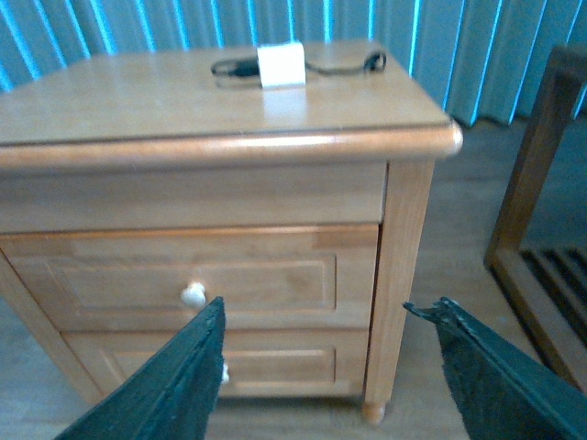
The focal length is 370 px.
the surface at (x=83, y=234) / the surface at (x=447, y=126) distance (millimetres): 339
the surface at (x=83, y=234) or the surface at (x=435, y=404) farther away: surface at (x=435, y=404)
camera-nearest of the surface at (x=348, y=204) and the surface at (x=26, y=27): surface at (x=348, y=204)
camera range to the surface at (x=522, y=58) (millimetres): 1432
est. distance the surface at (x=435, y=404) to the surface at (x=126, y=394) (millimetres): 653
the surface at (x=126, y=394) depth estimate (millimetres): 66
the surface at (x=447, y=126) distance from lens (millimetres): 277
